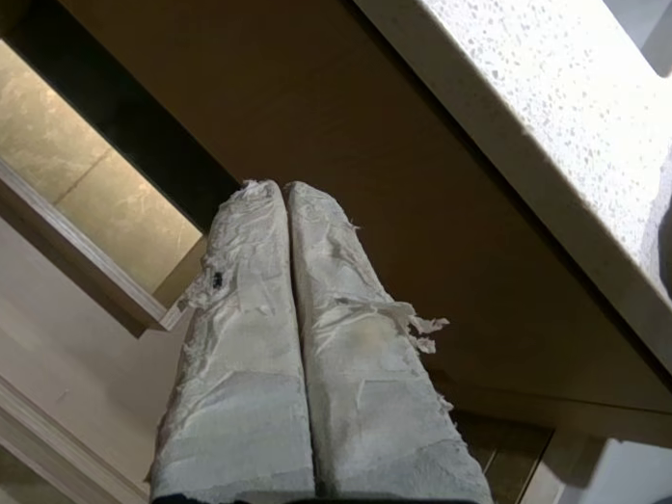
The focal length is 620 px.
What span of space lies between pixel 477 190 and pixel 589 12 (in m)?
0.135

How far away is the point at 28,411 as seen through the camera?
64.3cm

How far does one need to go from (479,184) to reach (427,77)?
0.303ft

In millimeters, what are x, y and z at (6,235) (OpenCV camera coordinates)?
(-375, -18, 662)

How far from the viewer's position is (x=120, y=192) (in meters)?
0.764

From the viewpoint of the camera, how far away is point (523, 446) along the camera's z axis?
2.261 ft

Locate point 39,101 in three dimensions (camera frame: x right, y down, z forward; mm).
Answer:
(-364, -185, 717)

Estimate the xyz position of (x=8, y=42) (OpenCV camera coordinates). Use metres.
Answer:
(-0.398, -0.256, 0.704)

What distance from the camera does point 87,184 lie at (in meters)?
0.745

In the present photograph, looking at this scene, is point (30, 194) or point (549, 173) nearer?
point (549, 173)

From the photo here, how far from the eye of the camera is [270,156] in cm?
56.6

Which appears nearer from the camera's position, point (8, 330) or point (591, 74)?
point (591, 74)

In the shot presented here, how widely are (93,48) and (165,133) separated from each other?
0.462 ft

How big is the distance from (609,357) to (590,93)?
0.691ft

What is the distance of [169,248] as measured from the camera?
2.592 feet

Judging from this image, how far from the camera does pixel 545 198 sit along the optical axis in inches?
16.27

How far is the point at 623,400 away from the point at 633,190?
21.3 centimetres

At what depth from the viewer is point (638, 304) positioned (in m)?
0.448

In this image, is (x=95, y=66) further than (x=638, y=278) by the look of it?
Yes

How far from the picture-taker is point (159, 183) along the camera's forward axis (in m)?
0.790

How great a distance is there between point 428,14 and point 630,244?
0.194 metres
